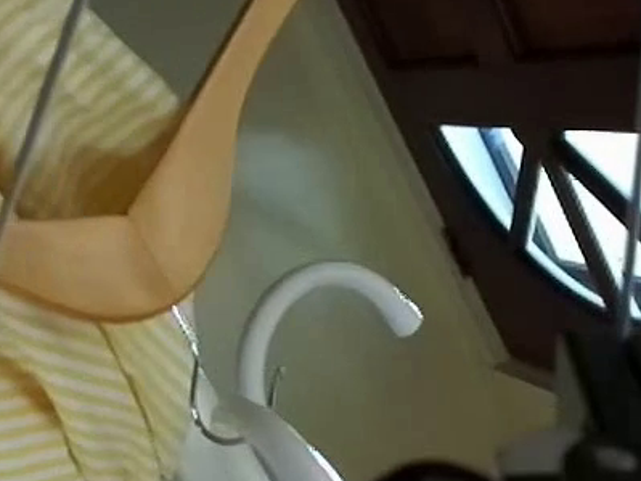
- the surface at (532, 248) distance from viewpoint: 1.9 m.
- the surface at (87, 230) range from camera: 0.5 m.
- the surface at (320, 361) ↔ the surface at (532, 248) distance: 0.5 m.
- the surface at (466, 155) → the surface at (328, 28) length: 0.4 m.
